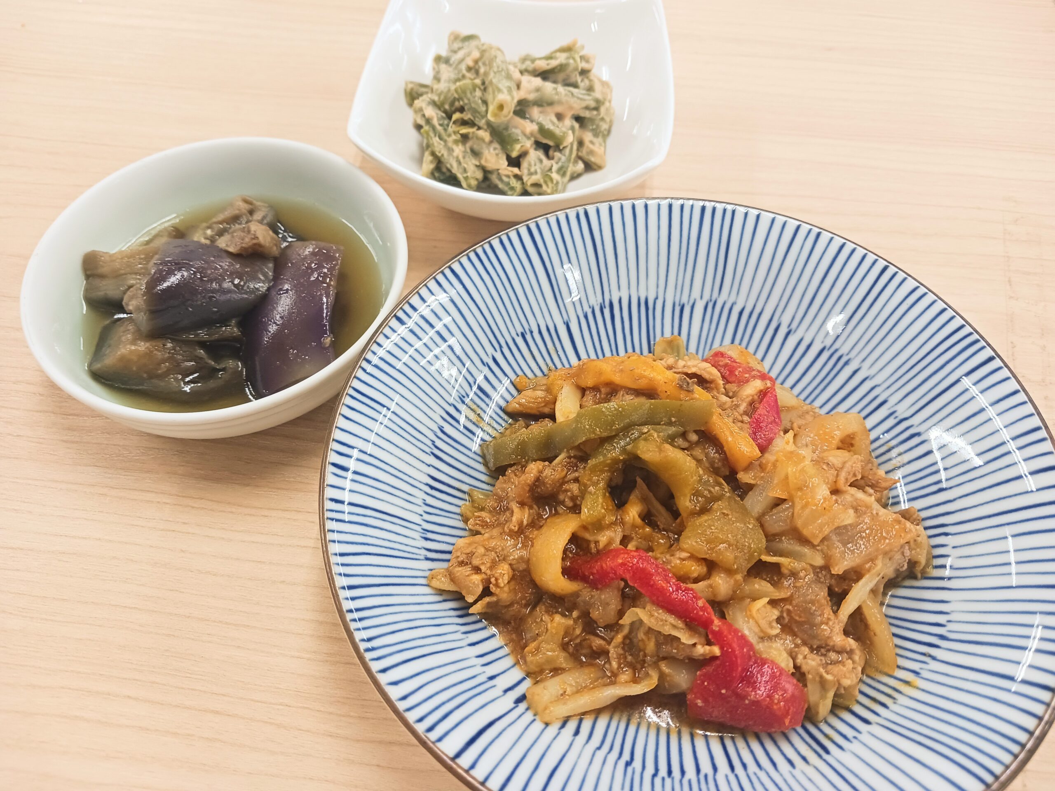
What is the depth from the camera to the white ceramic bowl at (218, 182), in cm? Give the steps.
Edges: (21, 286), (403, 286)
Actual size parallel to the image plane ≈ 14.1 cm
Apparent size = 403 - 21 = 382 px
Focal length ≈ 820 px
Depth = focal length · actual size / apparent size = 820 · 14.1 / 382 = 30.3 cm
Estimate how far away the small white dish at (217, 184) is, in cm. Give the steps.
Edges: (21, 287), (401, 287)
Actual size parallel to the image plane ≈ 14.0 cm
Apparent size = 401 - 21 = 380 px
Depth = focal length · actual size / apparent size = 820 · 14.0 / 380 = 30.2 cm
